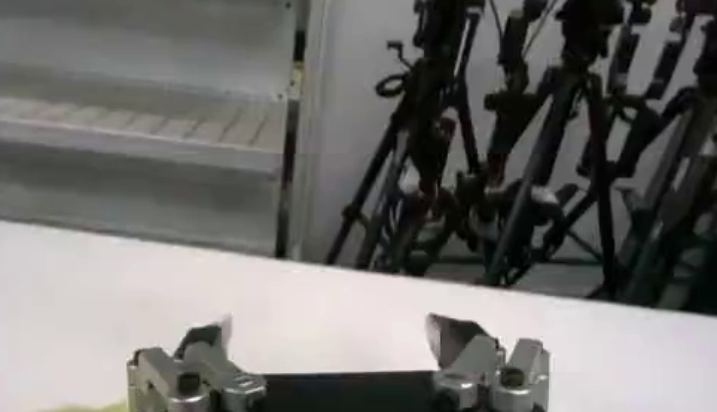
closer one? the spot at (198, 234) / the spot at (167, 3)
The nearer one is the spot at (167, 3).
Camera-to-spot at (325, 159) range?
Roughly 1.343 metres.
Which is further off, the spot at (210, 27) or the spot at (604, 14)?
Farther: the spot at (210, 27)
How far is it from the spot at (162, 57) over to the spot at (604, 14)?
Around 0.899 metres, point to point.
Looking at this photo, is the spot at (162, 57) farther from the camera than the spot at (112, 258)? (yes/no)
Yes
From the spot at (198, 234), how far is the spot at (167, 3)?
Straight line: 0.545 metres.
